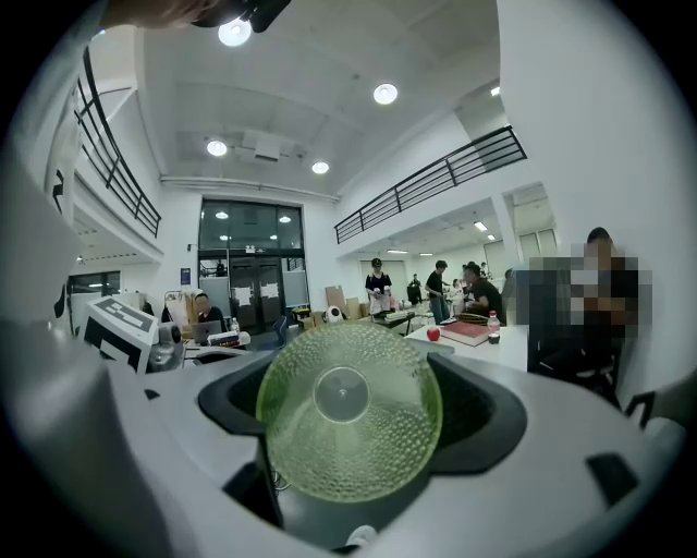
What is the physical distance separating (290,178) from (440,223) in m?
5.255

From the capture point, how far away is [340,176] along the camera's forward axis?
578.3 cm

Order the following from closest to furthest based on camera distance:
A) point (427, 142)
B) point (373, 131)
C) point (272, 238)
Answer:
point (427, 142) → point (373, 131) → point (272, 238)

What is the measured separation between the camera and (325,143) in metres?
4.325

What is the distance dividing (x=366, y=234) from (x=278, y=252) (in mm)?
3175

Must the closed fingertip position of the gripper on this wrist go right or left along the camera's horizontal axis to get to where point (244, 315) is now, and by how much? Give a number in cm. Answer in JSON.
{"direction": "left", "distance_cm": 348.9}

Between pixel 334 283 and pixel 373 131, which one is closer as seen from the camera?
pixel 373 131

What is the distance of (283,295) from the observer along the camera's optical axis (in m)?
5.477

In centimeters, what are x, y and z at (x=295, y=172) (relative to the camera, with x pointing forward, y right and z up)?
(516.3, -208.3, 362.9)

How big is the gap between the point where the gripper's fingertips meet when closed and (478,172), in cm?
403.0

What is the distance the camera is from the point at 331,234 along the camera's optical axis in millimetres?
6612

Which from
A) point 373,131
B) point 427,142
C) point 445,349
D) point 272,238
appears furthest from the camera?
point 272,238

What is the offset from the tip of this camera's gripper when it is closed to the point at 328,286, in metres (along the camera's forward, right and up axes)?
(6.150, -0.974, -0.412)

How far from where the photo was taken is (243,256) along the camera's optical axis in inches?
190.25

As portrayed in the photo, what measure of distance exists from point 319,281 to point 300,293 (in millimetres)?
853

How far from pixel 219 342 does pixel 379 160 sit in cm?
574.7

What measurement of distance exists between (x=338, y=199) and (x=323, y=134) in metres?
2.784

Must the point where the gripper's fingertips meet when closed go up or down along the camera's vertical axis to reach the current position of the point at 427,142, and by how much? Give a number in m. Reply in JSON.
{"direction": "up", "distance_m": 3.399}

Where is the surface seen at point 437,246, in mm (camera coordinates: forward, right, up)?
(6670, 3636, 1185)

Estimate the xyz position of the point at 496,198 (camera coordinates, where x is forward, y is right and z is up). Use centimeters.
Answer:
(220.2, 250.3, 132.3)

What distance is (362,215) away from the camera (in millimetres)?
5347

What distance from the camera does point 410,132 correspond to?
344.7 cm

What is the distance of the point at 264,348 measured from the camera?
2.034m

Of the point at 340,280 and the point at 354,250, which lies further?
the point at 340,280

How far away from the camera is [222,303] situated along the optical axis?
167.42 inches

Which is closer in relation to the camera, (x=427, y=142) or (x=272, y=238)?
(x=427, y=142)

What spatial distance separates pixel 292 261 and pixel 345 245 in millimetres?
2068
